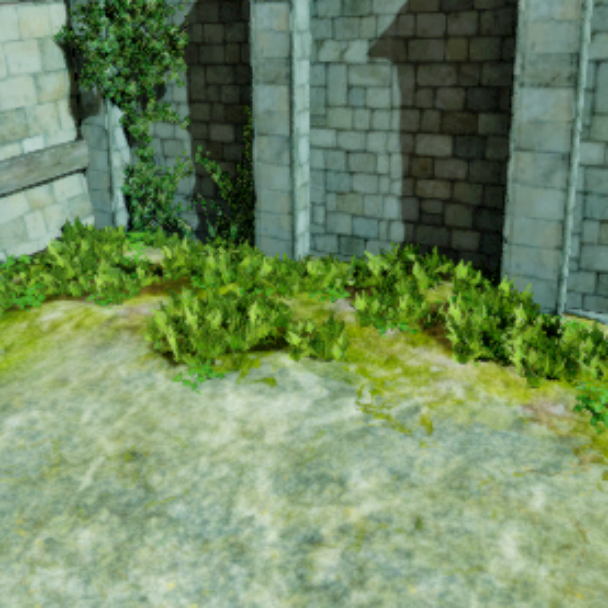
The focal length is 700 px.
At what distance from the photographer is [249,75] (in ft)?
34.8

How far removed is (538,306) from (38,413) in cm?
577

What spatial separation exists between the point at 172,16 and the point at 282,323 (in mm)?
5844

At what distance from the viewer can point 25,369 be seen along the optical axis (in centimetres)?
843

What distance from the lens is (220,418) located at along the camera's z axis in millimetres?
7242

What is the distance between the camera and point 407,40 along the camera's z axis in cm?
929

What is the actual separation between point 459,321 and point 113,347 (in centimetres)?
411

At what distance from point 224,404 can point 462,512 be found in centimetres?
261

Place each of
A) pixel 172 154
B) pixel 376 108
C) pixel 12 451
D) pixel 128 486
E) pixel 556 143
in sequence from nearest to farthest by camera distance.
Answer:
pixel 128 486 → pixel 12 451 → pixel 556 143 → pixel 376 108 → pixel 172 154

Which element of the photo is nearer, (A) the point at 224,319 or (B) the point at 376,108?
(A) the point at 224,319

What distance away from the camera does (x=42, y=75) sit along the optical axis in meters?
11.2

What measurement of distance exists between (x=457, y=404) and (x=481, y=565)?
76.4 inches

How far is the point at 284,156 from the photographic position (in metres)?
10.2

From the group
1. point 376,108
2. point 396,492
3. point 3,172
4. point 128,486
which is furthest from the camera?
point 3,172

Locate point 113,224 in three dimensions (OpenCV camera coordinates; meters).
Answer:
(-3.47, -1.46, 12.29)

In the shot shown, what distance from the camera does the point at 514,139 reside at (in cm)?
859

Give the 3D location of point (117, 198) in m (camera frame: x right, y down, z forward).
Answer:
(-3.37, -1.92, 12.17)

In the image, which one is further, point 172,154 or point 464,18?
point 172,154

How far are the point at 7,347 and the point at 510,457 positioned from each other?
6.12 metres

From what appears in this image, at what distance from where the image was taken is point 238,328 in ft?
26.9

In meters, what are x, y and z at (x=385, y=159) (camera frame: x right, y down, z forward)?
(1.12, -2.11, 9.98)

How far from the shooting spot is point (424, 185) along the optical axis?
983 centimetres

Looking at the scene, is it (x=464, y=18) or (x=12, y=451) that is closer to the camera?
(x=12, y=451)
